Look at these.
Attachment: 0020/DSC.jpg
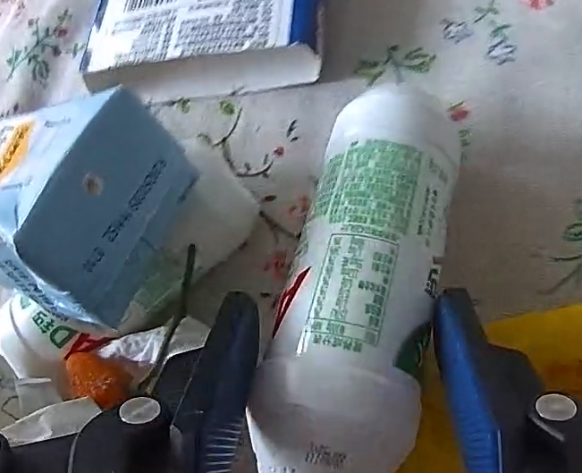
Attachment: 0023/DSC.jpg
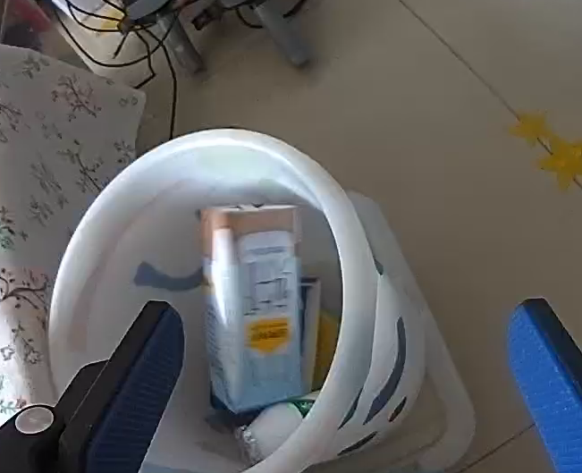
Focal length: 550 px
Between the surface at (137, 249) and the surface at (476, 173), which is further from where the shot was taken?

the surface at (476, 173)

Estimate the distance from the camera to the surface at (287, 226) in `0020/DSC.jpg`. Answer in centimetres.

17.7 cm

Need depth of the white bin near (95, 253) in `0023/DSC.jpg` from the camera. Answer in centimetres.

31.1 cm

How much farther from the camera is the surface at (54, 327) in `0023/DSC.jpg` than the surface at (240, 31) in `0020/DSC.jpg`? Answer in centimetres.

11.9 cm

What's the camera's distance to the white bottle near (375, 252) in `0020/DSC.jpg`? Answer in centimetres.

11.7 cm

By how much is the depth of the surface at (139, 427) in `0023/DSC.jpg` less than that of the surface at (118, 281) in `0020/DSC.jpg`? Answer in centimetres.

3.0 cm

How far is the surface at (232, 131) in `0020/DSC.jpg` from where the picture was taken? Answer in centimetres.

19.2 cm

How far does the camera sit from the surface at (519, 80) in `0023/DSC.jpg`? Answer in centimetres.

56.0 cm

